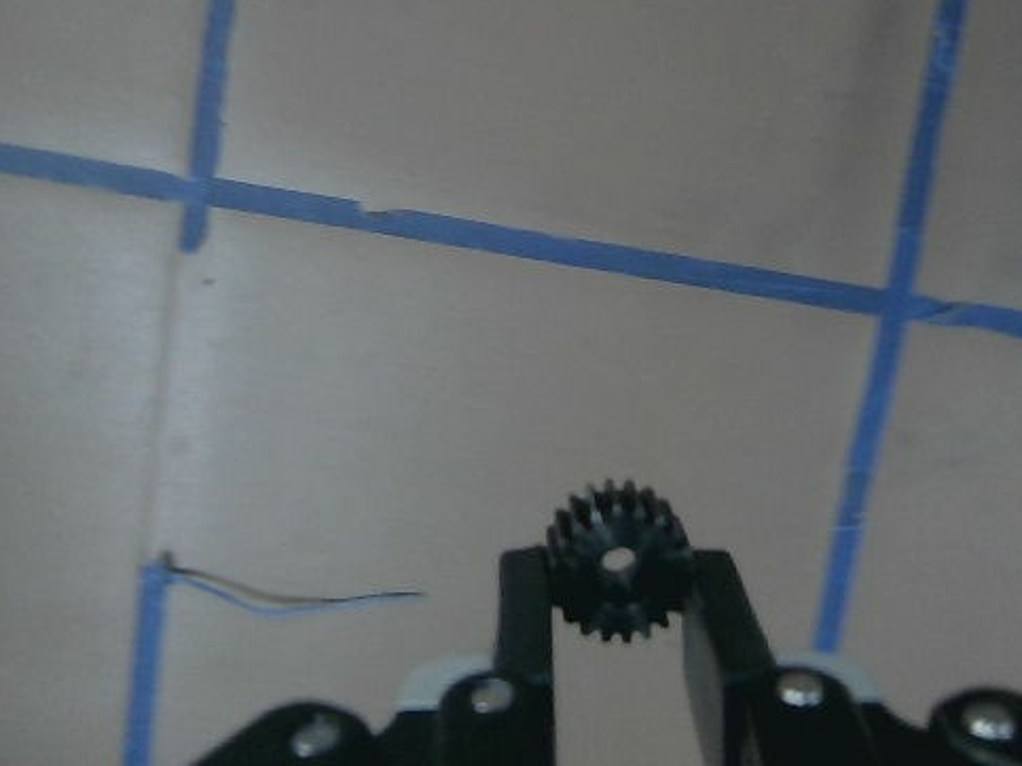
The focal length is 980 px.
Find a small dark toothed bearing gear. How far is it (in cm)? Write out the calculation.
Position in the image: (597, 566)
Edges: (619, 487), (619, 635)
Size in the image = 635 − 487 = 148 px
Physical size ≈ 2.2 cm
Depth = focal length × physical size / size in the image = 980 × 2.2 / 148 = 14.6 cm
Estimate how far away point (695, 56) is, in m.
0.335
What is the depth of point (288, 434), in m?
0.352
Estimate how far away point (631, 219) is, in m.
0.343
